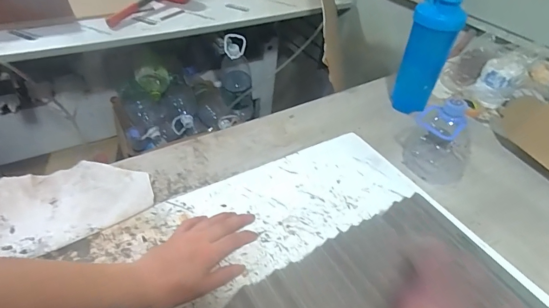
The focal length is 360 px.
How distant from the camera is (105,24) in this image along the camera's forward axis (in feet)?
3.473

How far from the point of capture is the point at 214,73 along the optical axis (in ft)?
5.330

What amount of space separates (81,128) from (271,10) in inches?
34.64

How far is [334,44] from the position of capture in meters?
1.373

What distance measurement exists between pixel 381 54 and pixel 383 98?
53.5 cm

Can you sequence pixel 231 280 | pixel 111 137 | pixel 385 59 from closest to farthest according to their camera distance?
pixel 231 280
pixel 385 59
pixel 111 137

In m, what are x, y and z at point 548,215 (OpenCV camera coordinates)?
(0.429, 0.097, 0.566)

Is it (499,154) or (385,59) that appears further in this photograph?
(385,59)

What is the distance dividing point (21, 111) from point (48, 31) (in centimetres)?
53.0

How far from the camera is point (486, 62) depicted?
2.594 feet

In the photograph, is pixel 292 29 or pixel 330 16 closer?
pixel 330 16

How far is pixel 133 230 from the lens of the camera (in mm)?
476

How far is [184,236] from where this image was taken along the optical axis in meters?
0.437

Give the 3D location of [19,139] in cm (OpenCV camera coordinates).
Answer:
(-96.6, -5.5, 136.8)

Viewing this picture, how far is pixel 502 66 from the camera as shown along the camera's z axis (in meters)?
0.757

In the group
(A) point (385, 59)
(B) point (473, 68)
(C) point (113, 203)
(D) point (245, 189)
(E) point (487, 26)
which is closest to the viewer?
(C) point (113, 203)

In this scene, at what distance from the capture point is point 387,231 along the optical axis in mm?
427

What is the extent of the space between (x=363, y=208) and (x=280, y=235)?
0.138 metres

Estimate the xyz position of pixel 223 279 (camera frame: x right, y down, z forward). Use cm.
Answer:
(-6.0, 14.5, 41.8)

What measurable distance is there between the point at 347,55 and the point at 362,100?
0.620 meters

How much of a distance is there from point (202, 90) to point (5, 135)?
0.741 meters

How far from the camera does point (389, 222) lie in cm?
44.1

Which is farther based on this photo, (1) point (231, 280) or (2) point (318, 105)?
(2) point (318, 105)
